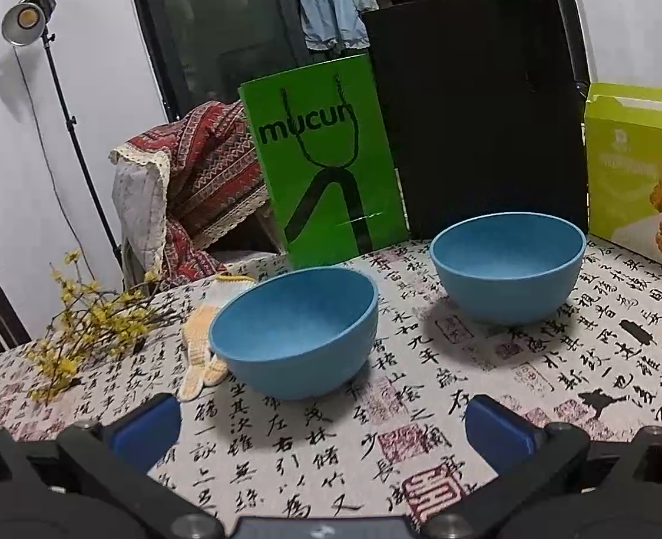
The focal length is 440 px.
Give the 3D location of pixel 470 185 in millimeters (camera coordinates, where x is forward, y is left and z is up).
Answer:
(554, -185, 112)

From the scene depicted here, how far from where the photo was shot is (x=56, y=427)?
1.327 ft

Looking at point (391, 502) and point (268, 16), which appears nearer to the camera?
point (391, 502)

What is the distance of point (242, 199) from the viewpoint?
111.0cm

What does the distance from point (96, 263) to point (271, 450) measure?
168.9cm

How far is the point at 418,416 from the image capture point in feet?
1.043

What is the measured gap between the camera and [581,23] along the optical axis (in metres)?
2.020

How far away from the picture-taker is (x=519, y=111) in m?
0.480

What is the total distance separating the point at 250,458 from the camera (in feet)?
1.040

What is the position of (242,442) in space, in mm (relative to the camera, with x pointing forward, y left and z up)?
(335, 73, -141)

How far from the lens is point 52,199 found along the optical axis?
1652 mm

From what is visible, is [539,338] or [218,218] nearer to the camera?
[539,338]

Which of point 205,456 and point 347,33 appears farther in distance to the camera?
point 347,33

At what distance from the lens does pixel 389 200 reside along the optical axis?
2.000 ft

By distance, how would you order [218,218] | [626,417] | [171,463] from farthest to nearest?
[218,218], [171,463], [626,417]

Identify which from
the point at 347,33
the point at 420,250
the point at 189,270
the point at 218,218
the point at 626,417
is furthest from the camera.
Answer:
the point at 347,33

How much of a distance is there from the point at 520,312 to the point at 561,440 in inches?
11.44

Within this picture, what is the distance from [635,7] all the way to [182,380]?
2.706m

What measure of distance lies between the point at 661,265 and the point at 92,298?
0.717 meters

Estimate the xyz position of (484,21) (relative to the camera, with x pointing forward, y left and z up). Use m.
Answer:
(0.450, -0.187, 0.304)

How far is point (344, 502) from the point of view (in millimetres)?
260

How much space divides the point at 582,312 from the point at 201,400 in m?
0.380

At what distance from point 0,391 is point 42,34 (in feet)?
4.870
